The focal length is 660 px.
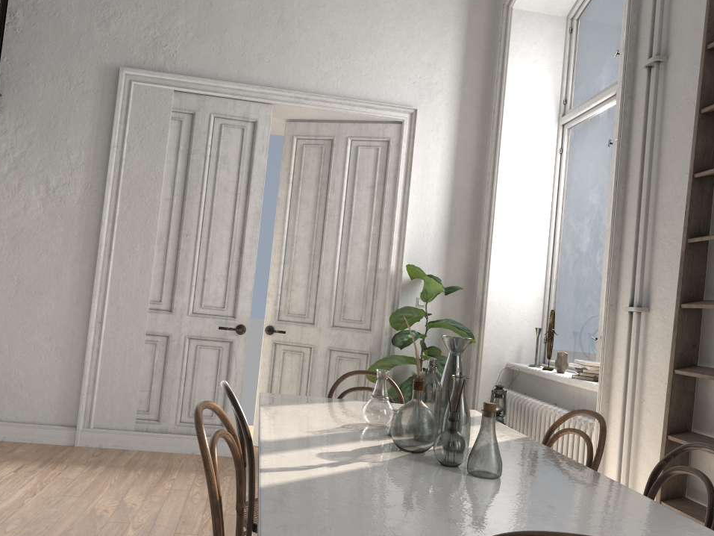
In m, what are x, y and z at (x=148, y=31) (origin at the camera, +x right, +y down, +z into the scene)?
(-1.65, -1.86, 5.22)

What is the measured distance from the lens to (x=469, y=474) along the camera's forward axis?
6.37ft

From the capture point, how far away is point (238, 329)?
5.15 metres

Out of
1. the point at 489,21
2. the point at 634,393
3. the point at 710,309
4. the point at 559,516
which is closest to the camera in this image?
the point at 559,516

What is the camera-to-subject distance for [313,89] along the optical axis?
5.39m

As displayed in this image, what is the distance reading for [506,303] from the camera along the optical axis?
5.15 meters

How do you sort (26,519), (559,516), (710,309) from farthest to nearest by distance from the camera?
(26,519) > (710,309) > (559,516)

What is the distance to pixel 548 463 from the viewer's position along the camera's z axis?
2.22 m

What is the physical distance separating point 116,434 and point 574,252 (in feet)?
12.1

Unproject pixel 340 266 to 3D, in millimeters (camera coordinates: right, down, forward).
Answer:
(-138, -9, 5541)

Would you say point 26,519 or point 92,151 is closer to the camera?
point 26,519

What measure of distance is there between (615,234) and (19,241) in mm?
4210

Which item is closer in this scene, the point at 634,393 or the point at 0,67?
the point at 634,393

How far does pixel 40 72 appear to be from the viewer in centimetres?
508

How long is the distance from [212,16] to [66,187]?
1774 millimetres

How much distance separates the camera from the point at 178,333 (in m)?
5.15

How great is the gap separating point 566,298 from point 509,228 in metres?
0.70

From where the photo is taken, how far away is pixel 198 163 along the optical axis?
206 inches

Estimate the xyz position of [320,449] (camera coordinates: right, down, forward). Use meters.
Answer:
(-0.11, 0.57, 2.07)

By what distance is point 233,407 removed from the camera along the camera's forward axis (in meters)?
2.27

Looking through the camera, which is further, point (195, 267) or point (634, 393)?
point (195, 267)

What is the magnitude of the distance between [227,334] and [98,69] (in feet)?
7.54

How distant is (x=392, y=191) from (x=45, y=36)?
2.97 m
